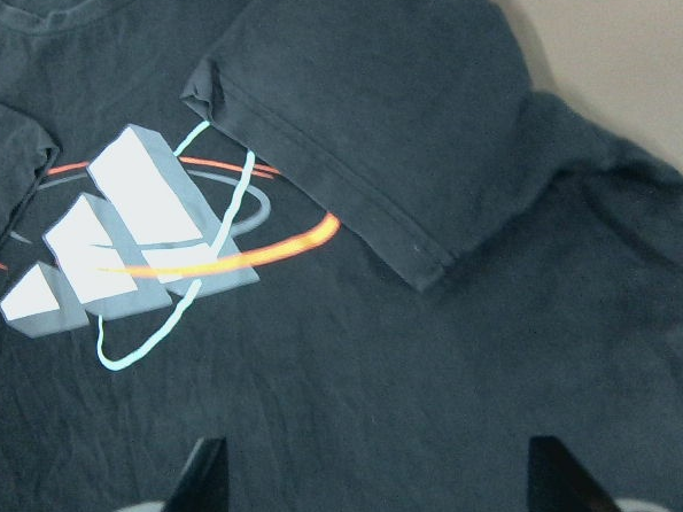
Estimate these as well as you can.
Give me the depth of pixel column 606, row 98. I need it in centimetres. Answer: 27.1 centimetres.
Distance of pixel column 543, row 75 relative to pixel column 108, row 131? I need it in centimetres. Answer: 27.3 centimetres.
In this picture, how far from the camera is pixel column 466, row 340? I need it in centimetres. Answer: 25.7 centimetres.
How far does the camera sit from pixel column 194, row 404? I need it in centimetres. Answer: 29.2 centimetres.
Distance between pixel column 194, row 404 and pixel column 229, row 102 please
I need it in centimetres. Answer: 17.5 centimetres.
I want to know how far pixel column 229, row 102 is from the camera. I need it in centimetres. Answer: 31.4 centimetres.
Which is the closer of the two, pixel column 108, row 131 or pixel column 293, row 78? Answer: Pixel column 293, row 78.
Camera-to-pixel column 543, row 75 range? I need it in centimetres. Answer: 28.4 centimetres.
